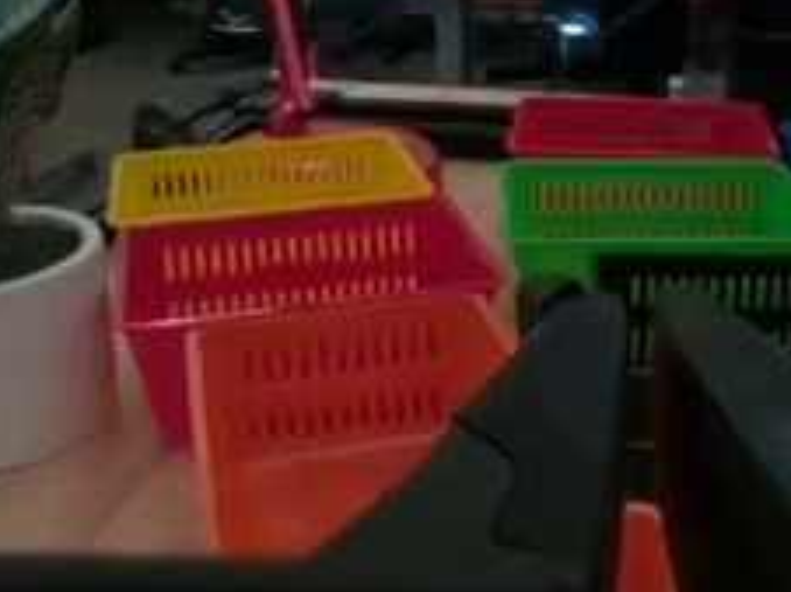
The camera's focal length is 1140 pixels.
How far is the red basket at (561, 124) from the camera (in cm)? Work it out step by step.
Real span ≈ 16.5 cm
Opposite edges: (512, 126), (768, 126)
Span in pixels = 768 − 512 = 256 px
Distance = focal length × real span / span in pixels = 1140 × 16.5 / 256 = 73.5 cm
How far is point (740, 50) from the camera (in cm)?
74.9
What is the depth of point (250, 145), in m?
0.655
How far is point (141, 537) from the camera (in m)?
0.406
